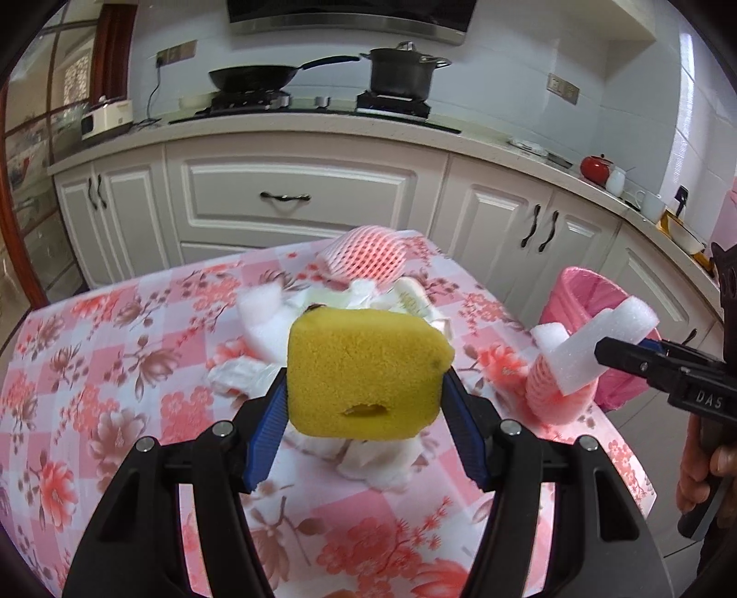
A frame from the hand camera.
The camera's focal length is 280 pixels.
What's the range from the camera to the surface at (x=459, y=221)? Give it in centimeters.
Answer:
66.0 cm
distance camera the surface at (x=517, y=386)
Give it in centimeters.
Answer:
28.2 cm
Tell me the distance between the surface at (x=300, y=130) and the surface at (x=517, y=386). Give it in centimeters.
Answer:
60.4 cm
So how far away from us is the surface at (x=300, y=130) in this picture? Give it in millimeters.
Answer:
512 mm
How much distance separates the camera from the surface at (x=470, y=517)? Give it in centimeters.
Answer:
17.2 cm
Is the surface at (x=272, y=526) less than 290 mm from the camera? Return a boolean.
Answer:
true
